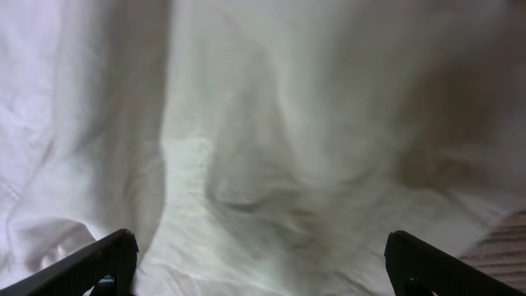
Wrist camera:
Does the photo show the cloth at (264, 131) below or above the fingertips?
Above.
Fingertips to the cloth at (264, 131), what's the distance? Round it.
Around 6 cm.
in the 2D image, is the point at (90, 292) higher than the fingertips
No.
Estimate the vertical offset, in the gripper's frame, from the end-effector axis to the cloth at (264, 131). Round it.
Up 2 cm.
